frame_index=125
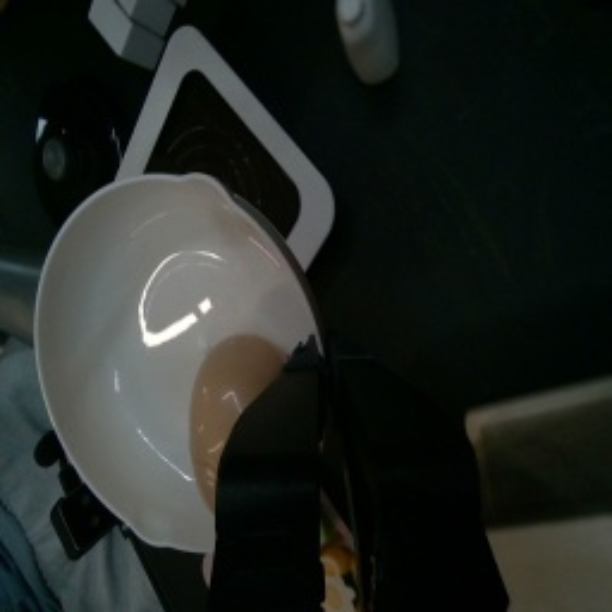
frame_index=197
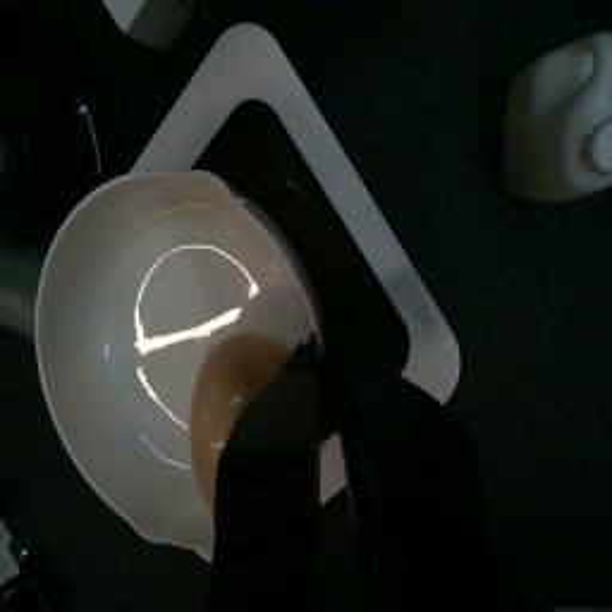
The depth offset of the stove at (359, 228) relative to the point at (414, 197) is -1.0 inches.
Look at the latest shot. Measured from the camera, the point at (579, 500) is 7.4 inches away.
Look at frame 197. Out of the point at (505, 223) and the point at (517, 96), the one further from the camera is the point at (505, 223).
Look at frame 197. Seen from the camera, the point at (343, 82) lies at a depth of 7.3 inches.
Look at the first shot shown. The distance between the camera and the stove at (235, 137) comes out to 10.2 inches.
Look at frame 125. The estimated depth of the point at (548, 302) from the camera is 8.7 inches.
